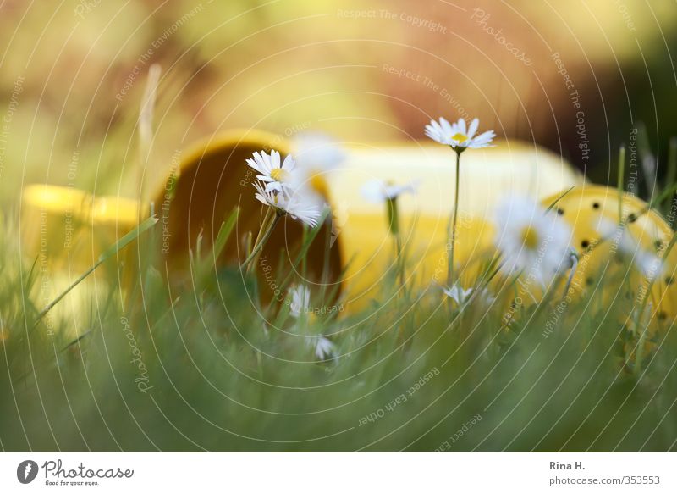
Operator: Estimate depth: the spot at pixel 496,280. Use centimetres.
Robot: Roughly 32.3 cm from the viewpoint.
Operator: Could you estimate how far the flower stem located at 454,225 is from the camera? Use centimetres.
Robot: That's 31.8 cm.
Operator: what is distance of the spot at pixel 585,424 to the camera
Use centimetres.
Robot: It's about 28.7 cm away.
Operator: Under 10 cm from the camera, the spot at pixel 244,291? True or false?
Robot: false
